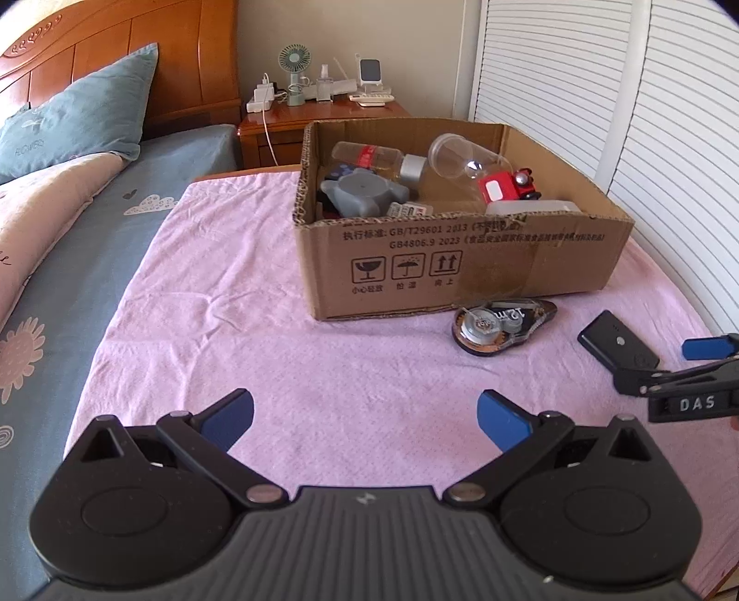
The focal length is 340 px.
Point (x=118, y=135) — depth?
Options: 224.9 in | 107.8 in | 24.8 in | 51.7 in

24.8 in

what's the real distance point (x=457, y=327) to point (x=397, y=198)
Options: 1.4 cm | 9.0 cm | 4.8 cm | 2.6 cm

9.0 cm

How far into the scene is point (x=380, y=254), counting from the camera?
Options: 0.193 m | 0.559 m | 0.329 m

0.193 m

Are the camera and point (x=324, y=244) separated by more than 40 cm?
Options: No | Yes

No

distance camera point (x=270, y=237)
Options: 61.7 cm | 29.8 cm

29.8 cm

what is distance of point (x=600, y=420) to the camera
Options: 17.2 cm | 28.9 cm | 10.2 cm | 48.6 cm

17.2 cm

